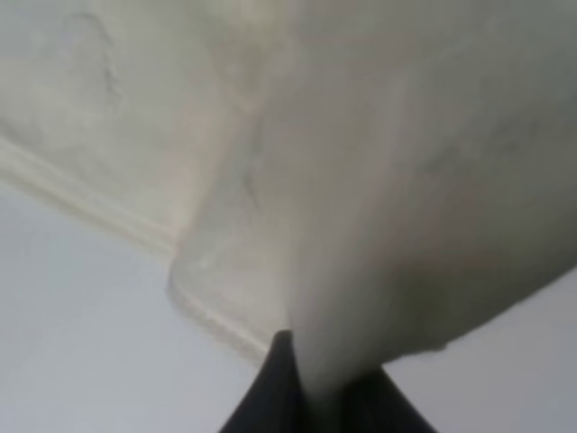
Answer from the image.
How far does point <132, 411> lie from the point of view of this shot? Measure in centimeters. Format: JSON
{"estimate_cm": 20.8}
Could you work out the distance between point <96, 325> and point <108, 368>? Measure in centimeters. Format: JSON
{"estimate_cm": 1.7}
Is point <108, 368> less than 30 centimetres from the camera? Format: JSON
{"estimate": true}
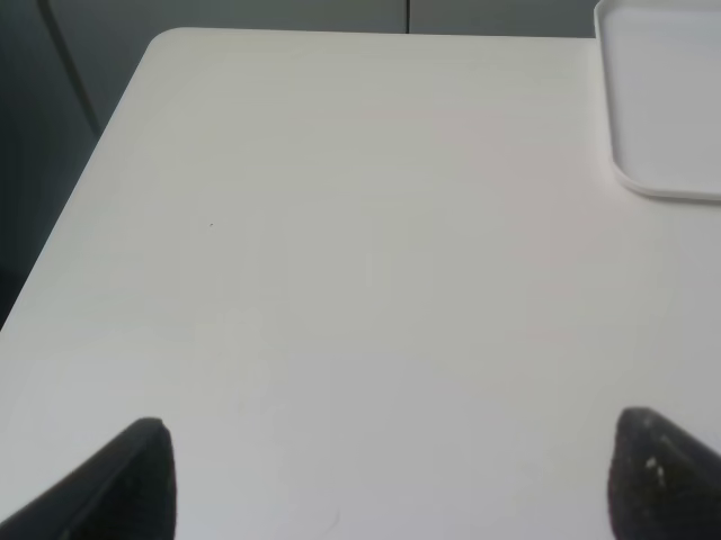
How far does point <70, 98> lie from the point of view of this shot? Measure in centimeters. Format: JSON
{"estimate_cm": 73.6}
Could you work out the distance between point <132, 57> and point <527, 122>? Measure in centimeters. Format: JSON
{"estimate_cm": 41.2}
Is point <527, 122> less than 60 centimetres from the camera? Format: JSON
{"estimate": true}
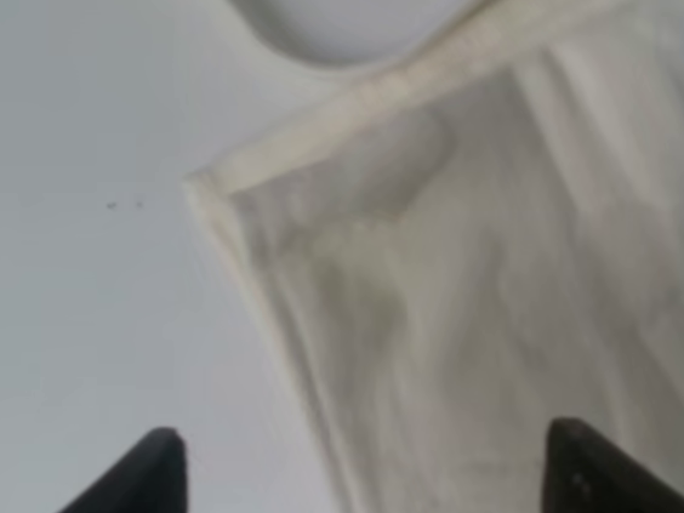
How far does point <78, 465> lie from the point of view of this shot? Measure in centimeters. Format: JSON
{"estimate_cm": 21.9}
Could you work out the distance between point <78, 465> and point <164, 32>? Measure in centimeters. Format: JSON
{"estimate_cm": 13.6}
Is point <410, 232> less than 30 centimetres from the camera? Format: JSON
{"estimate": true}
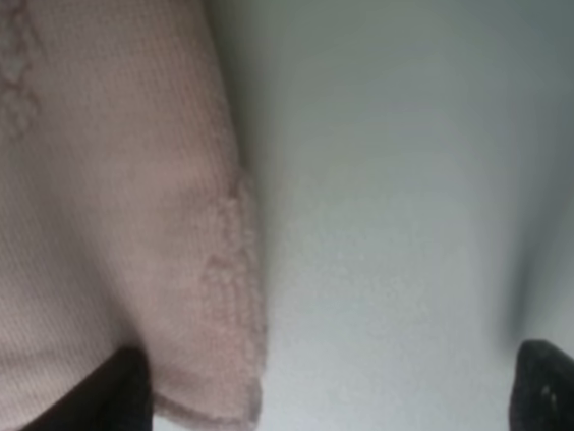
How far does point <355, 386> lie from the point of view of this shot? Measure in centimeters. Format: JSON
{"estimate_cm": 13.7}
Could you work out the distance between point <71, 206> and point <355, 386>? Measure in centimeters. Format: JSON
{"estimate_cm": 7.1}
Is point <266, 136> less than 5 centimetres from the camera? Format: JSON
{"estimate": false}
